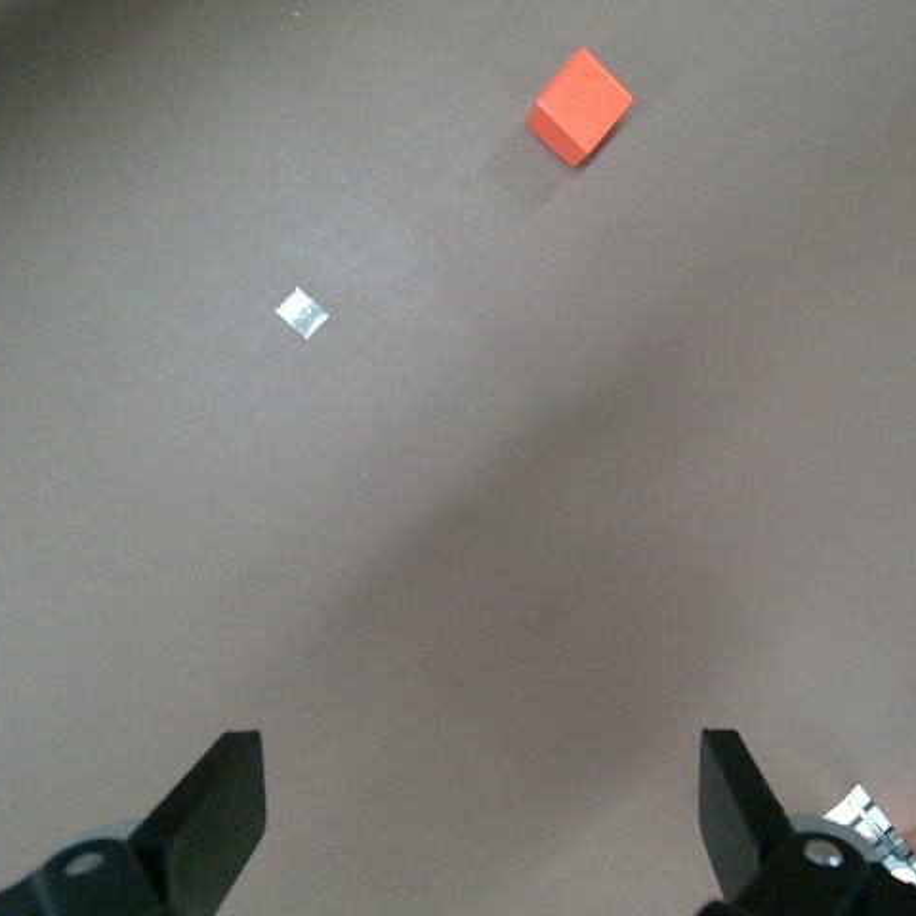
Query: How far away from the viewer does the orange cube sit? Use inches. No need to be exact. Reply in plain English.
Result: The distance between the camera and the orange cube comes out to 20 inches.
